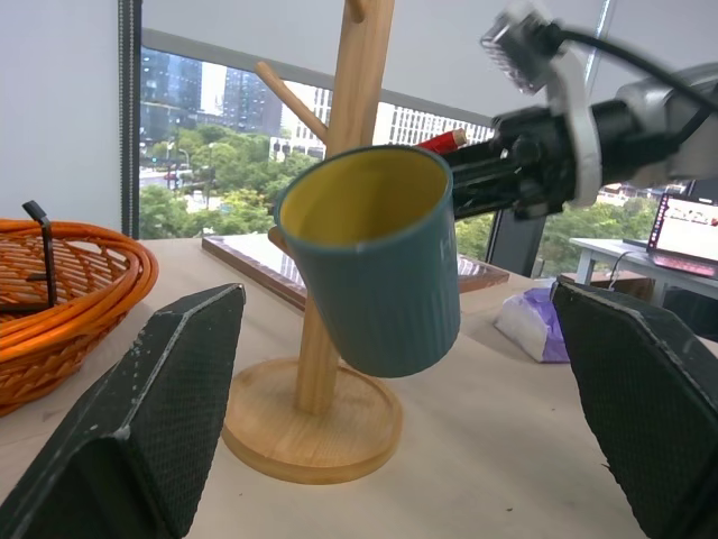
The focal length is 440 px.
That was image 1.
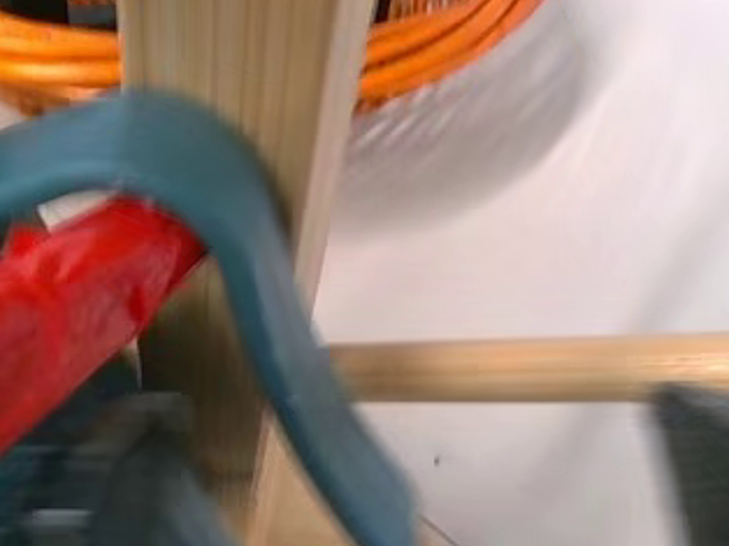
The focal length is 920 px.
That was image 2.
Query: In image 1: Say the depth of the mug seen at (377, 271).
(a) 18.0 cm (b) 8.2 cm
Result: a
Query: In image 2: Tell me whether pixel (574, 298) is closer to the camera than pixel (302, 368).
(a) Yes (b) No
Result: b
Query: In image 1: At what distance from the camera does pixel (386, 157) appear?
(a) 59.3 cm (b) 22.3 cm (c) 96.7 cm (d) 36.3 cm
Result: b
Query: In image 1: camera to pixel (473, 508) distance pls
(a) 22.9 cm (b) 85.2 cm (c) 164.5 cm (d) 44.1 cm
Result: a
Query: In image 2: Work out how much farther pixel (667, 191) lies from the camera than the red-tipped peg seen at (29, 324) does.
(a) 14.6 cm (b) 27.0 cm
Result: b
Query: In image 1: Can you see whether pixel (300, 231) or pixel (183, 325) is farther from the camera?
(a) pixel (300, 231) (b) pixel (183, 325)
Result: a
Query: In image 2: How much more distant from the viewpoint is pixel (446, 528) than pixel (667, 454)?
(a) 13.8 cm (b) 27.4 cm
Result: a
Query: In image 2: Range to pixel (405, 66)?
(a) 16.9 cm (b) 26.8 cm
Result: b
